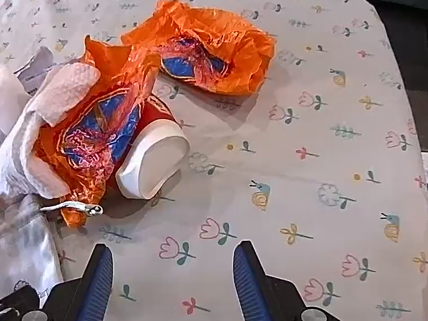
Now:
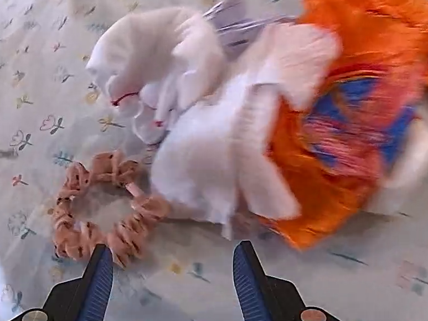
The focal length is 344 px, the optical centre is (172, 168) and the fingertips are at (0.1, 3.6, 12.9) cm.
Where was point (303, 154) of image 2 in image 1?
[60, 156]
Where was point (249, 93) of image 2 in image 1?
[24, 119]
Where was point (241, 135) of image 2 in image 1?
[18, 147]
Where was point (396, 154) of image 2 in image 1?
[126, 147]
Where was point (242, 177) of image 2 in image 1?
[26, 176]
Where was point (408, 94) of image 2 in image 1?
[137, 101]
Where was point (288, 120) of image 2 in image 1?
[56, 134]
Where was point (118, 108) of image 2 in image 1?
out of view
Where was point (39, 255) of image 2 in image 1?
out of view
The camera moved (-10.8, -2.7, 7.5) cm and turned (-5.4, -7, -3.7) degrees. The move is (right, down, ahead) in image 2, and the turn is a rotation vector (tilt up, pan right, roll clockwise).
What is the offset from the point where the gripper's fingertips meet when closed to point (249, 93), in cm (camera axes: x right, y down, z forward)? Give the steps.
Same point in image 1: (24, 119)
Lens distortion: too large to triangulate
Depth by eye ≈ 15.2 cm
Right of the camera = (x − centre x) × depth ÷ focal length = (249 − 172) × 15.2 ÷ 344 = 3.4 cm
Down from the camera = (y − centre y) × depth ÷ focal length = (93 − 168) × 15.2 ÷ 344 = -3.3 cm
From the fingertips = (right, down, depth) − fingertips = (3.4, -3.3, 15.2) − (0.1, 3.6, 12.9) = (3.3, -6.9, 2.3) cm
Would closing now pinch that exact spot? no
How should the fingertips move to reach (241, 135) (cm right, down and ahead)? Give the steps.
Same point in image 1: (18, 147)
Lens distortion: too large to triangulate
Depth by eye ≈ 15.0 cm
Right of the camera = (x − centre x) × depth ÷ focal length = (241 − 172) × 15.0 ÷ 344 = 3.0 cm
Down from the camera = (y − centre y) × depth ÷ focal length = (135 − 168) × 15.0 ÷ 344 = -1.4 cm
From the fingertips = (right, down, depth) − fingertips = (3.0, -1.4, 15.0) − (0.1, 3.6, 12.9) = (2.9, -5.0, 2.1) cm
Would closing now pinch that exact spot? no
